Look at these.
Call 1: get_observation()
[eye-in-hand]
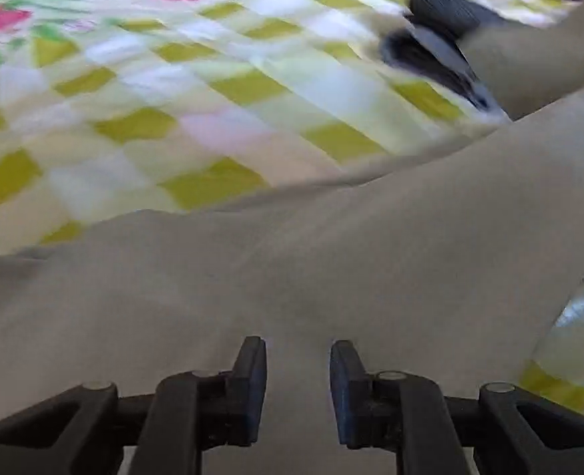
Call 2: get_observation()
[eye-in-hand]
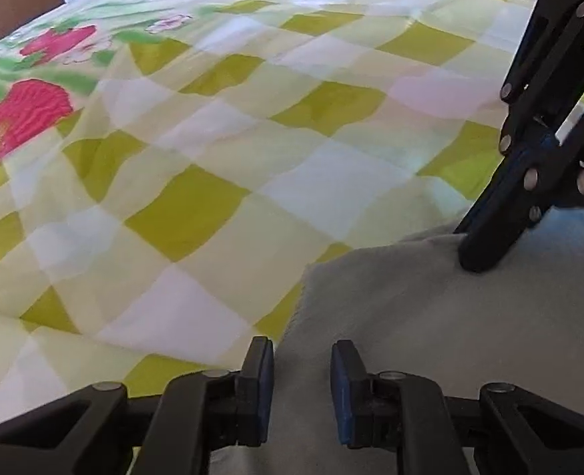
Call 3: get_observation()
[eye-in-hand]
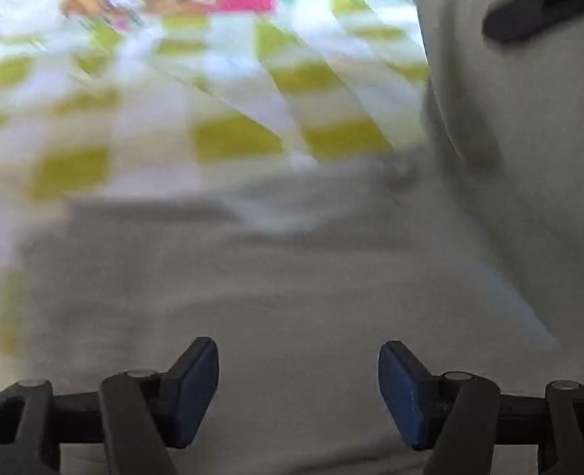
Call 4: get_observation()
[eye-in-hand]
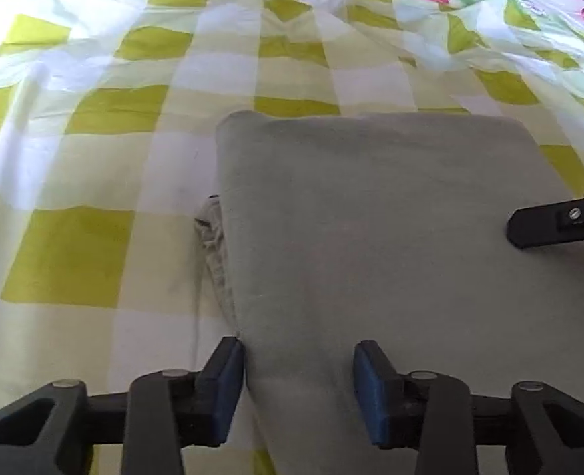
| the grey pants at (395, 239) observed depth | 22 cm. |
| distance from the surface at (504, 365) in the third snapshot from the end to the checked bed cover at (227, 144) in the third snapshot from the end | 21 cm. |
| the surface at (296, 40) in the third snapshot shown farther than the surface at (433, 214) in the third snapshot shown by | 23 cm. |
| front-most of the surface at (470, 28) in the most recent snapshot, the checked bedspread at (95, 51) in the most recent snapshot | The checked bedspread at (95, 51) in the most recent snapshot. |
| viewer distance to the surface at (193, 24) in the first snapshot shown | 56 cm. |
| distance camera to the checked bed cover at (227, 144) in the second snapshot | 30 cm. |
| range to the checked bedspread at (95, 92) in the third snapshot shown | 41 cm. |
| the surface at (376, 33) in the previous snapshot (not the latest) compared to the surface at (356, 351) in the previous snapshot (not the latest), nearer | The surface at (356, 351) in the previous snapshot (not the latest). |
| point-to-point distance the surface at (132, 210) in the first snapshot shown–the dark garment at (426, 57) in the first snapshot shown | 34 cm. |
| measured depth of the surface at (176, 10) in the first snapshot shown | 61 cm. |
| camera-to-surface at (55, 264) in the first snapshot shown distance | 24 cm. |
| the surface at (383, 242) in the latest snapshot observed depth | 21 cm. |
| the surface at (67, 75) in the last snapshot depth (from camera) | 32 cm. |
